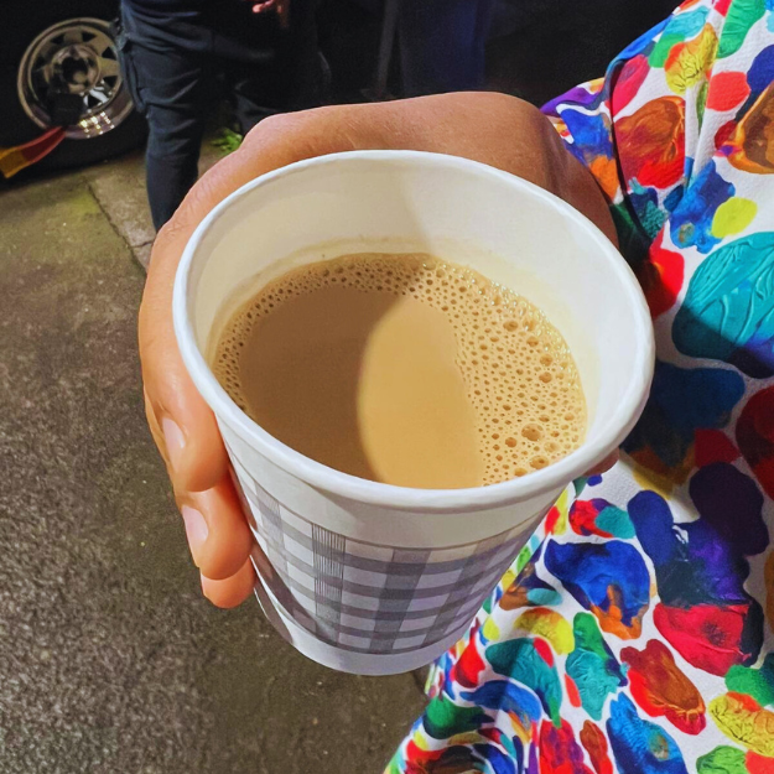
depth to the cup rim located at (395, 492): 16.9 cm.
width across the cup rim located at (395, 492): 7.5 cm.
